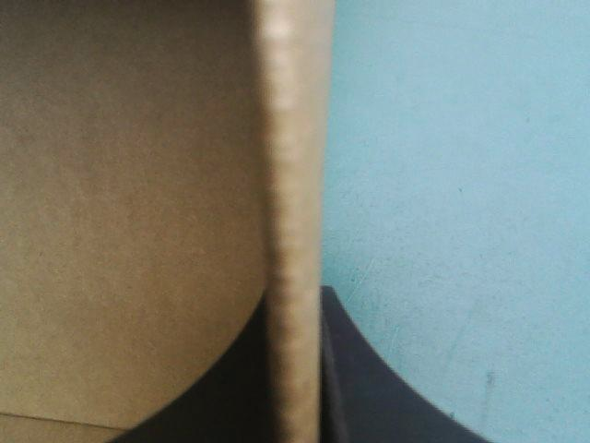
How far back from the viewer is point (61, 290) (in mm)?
184

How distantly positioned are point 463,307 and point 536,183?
0.121 meters

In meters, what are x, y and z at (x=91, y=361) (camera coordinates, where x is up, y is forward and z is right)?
(-0.067, 0.192, -0.084)

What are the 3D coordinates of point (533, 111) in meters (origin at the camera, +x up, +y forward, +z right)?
(0.077, 0.398, 0.207)

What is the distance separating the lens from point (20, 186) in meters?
0.173

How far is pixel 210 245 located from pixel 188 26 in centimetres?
7.9

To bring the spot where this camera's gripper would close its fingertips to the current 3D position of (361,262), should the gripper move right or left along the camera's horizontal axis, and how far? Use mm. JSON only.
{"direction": "right", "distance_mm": 54}

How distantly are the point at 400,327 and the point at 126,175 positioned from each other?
0.259 m

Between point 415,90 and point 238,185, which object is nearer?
point 238,185

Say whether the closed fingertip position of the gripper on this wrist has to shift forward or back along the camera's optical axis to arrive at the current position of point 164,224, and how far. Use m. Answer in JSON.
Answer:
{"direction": "forward", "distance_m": 0.050}

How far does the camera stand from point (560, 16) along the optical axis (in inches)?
16.74

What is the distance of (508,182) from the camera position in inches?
14.99

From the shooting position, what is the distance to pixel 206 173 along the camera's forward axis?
16.7 cm

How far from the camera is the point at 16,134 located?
0.168m

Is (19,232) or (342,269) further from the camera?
(342,269)

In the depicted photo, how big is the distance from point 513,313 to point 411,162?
0.143 meters

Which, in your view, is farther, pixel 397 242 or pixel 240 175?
pixel 397 242

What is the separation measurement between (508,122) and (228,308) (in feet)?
1.061

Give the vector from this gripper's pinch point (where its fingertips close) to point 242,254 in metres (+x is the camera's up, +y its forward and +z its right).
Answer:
(0.012, 0.050, -0.021)

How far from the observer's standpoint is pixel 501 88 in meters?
0.409

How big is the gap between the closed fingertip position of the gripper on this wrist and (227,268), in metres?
0.059

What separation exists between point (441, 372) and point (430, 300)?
0.052 m

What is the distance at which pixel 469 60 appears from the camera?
1.383ft

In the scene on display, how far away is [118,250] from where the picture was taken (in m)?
0.177

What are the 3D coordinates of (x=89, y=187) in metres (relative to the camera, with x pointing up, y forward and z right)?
(0.005, 0.171, -0.076)
